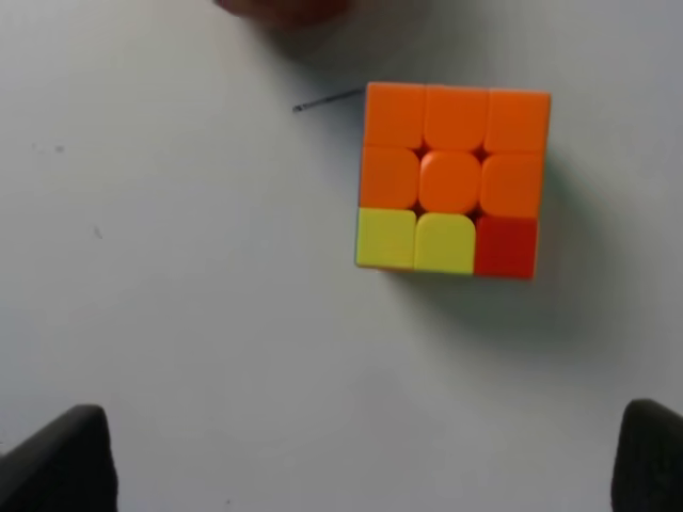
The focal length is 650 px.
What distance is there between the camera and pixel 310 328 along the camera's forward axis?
270 mm

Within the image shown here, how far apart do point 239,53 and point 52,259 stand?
0.380 feet

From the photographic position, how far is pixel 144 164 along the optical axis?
26.7cm

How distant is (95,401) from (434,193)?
0.583ft

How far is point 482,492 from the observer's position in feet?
0.90

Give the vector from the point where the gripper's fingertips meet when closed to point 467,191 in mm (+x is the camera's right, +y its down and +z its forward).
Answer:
(35, -50, 78)

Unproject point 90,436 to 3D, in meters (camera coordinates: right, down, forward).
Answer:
(-0.037, 0.026, 0.095)

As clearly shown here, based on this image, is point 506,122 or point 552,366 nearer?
point 506,122

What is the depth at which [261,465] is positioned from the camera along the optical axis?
28.0cm

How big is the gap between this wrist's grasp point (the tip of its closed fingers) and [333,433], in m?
0.16

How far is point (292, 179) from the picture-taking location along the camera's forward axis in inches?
10.34

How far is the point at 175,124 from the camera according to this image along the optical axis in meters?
0.26

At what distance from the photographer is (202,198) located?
0.27 meters

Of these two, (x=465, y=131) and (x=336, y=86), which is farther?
(x=336, y=86)

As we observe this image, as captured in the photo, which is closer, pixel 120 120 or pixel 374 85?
pixel 374 85

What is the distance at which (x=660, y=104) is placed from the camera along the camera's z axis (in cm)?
25.0

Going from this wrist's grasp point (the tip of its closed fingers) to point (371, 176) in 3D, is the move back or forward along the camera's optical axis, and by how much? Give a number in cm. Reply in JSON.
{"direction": "forward", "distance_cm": 7.9}

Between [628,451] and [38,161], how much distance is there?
24.6cm

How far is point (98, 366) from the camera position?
27.9 cm

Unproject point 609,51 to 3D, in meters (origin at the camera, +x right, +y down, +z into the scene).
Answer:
(0.101, -0.078, 0.249)

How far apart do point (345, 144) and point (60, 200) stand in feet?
0.39

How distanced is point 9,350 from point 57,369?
22 mm

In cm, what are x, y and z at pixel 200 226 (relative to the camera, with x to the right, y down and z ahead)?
(-5.9, -1.3, 26.8)

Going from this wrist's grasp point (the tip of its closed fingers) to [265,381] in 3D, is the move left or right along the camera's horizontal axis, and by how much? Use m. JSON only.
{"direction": "left", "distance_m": 0.036}

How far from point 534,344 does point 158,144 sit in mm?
172
